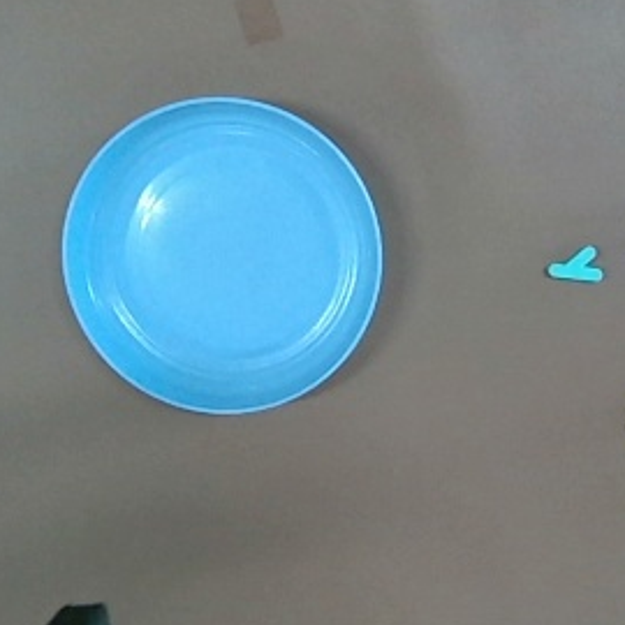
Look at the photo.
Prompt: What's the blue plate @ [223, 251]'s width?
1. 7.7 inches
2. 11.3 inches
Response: 1. 7.7 inches

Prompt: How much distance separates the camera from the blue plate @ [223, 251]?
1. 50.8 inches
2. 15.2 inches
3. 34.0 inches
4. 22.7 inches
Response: 4. 22.7 inches

